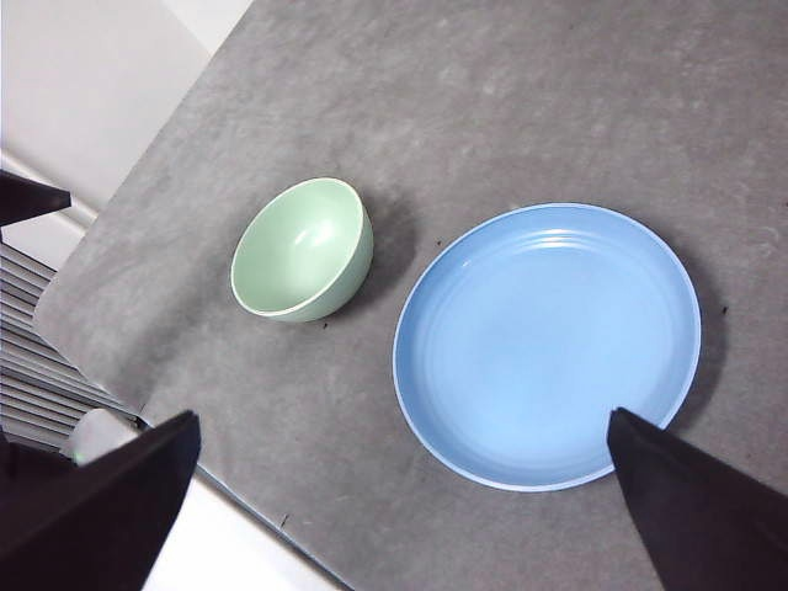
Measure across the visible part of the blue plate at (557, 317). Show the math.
Real span ≈ 19.5 cm
Opposite edges: (425, 446), (666, 245)
Span in pixels = √((666 − 425)² + (446 − 245)²) = 314 px
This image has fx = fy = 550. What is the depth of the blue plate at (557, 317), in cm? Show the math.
Depth = focal length × real span / span in pixels = 550 × 19.5 / 314 = 34.2 cm
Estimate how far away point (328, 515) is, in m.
0.395
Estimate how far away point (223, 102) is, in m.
0.760
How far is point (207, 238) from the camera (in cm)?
62.8
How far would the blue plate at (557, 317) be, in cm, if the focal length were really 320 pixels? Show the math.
Depth = focal length × real span / span in pixels = 320 × 19.5 / 314 = 19.9 cm
